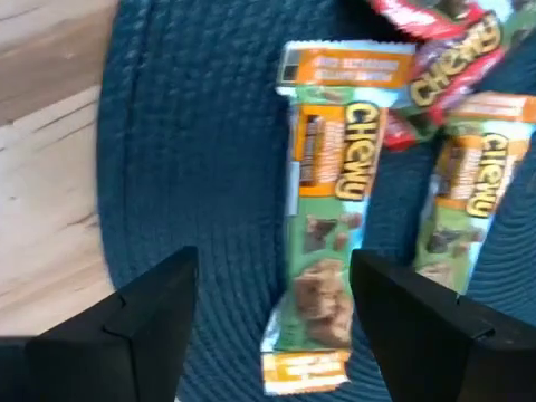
How much reach is still needed along the approach axis to get level with the orange-green bar at pixel (x=327, y=218)?
0.030 m
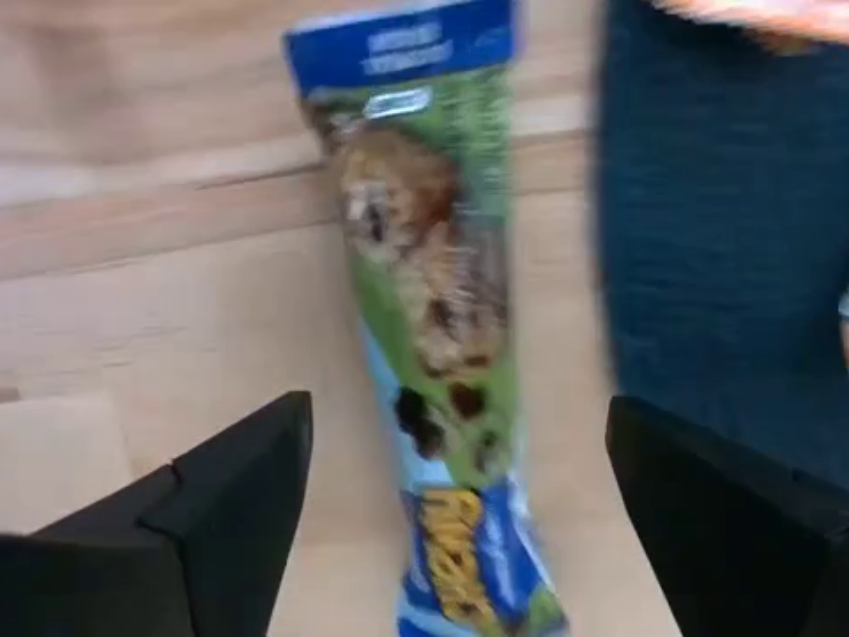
How much reach is still needed along the approach axis to get level with the blue-and-green granola bar at pixel (x=428, y=337)?
0.011 m
